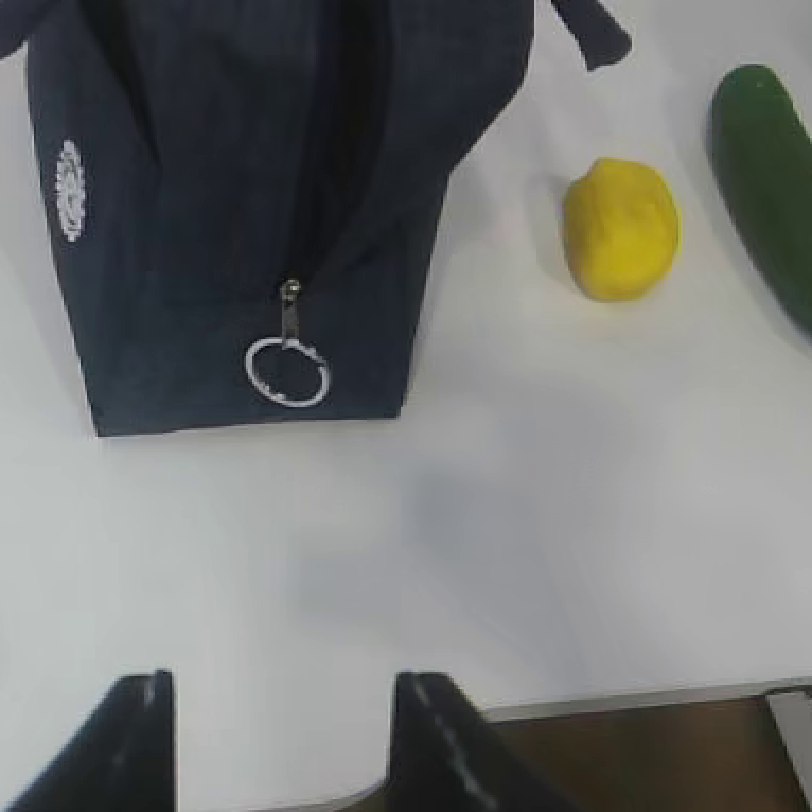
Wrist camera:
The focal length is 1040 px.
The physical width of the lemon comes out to 47 mm.
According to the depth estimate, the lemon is 449 mm from the camera.
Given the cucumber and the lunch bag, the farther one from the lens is the cucumber.
